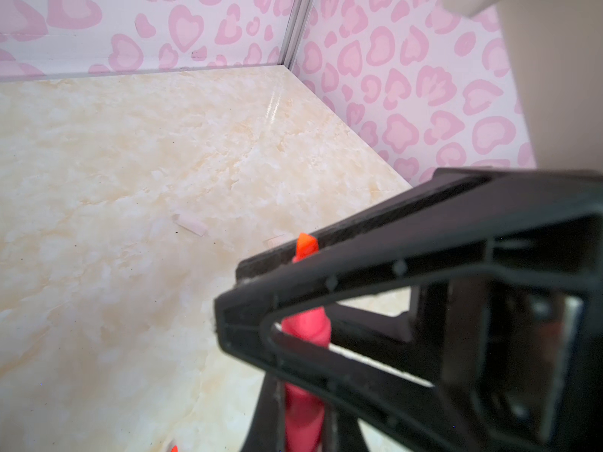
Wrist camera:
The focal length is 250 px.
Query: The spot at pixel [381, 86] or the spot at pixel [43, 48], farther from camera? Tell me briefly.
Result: The spot at pixel [381, 86], I'd say.
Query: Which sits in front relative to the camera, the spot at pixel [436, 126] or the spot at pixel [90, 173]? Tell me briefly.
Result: The spot at pixel [90, 173] is closer.
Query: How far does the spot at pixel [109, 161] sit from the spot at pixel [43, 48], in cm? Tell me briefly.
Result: 21.7 centimetres
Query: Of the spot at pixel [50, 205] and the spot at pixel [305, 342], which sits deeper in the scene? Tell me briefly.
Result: The farther one is the spot at pixel [50, 205].
